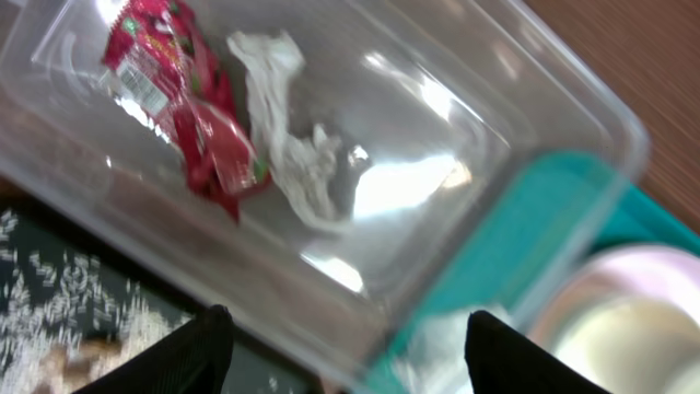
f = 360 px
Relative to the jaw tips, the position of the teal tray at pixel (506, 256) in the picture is higher.
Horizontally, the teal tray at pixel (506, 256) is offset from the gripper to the right.
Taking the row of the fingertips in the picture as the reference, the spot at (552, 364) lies below it.
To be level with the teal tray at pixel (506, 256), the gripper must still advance 15.5 cm.
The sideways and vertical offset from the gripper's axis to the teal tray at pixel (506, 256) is 12.1 cm to the right and 8.9 cm down.
